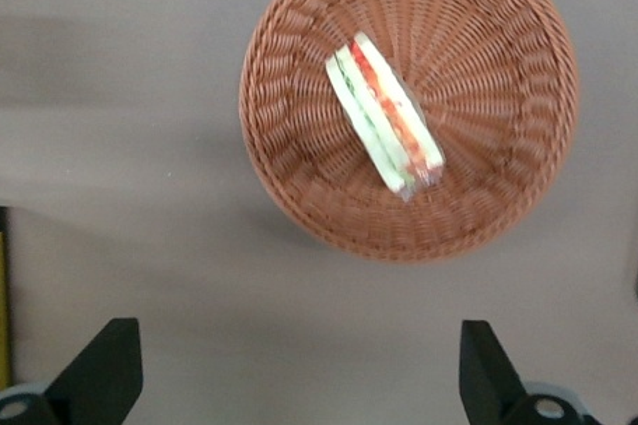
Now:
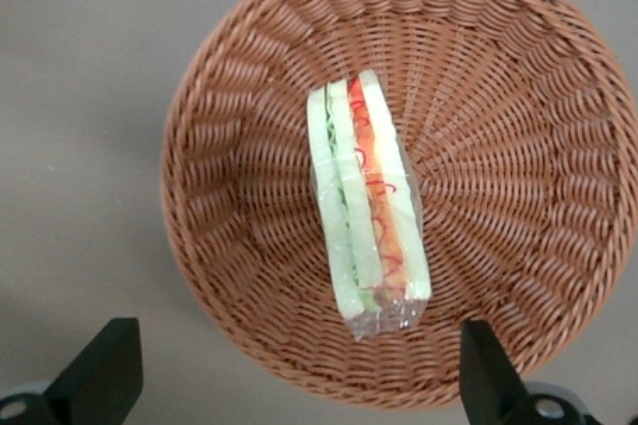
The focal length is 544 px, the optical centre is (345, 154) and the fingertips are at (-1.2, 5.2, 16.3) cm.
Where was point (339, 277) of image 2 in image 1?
[383, 169]
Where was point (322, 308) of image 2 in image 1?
[384, 210]
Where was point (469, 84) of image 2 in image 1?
[432, 18]
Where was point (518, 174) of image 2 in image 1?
[488, 68]
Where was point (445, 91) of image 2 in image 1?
[417, 29]
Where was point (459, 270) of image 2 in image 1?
[471, 150]
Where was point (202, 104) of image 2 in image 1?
[258, 94]
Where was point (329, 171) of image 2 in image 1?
[355, 106]
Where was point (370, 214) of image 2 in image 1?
[389, 124]
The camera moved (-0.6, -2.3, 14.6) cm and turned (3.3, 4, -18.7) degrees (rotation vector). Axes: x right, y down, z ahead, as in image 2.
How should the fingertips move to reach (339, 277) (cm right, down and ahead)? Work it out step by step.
Same point in image 1: (383, 169)
Lens distortion: small
Without the rotation = (383, 169) rotated by (-3.3, -4, 18.7) degrees = (334, 205)
Shift in y = 205 - 277 = -72 px
Pixels from centre = 205 - 154 = 51 px
Depth = (focal length × move down - pixels from centre × move ahead) / shift = (544 × (-2.3) - 51 × 14.6) / (-72) = (-1251.2 - 744.6) / (-72) = -1995.8 / (-72) = 27.7 cm
Right of the camera = (x - centre x) × depth / focal length = (339 - 345) × 27.7 / 544 = -0.3 cm
Down from the camera = (y - centre y) × depth / focal length = (277 - 154) × 27.7 / 544 = 6.3 cm
From the fingertips = (right, down, depth) - fingertips = (-0.3, 6.3, 27.7) - (-1.2, 5.2, 16.3) = (0.9, 1.1, 11.4) cm
Is that point where the fingertips would close? no
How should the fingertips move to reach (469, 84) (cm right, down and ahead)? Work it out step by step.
Same point in image 1: (432, 18)
Lens distortion: small
Without the rotation = (432, 18) rotated by (-3.3, -4, 18.7) degrees = (426, 80)
Shift in x = 426 - 469 = -43 px
Pixels from centre = 426 - 345 = 81 px
Depth = (focal length × move right - pixels from centre × move ahead) / shift = (544 × (-0.6) - 81 × 14.6) / (-43) = (-326.4 - 1182.6) / (-43) = -1509 / (-43) = 35.1 cm
Right of the camera = (x - centre x) × depth / focal length = (469 - 345) × 35.1 / 544 = 8.0 cm
Down from the camera = (y - centre y) × depth / focal length = (84 - 154) × 35.1 / 544 = -4.5 cm
From the fingertips = (right, down, depth) - fingertips = (8.0, -4.5, 35.1) - (-1.2, 5.2, 16.3) = (9.2, -9.7, 18.8) cm
Is that point where the fingertips would close? no
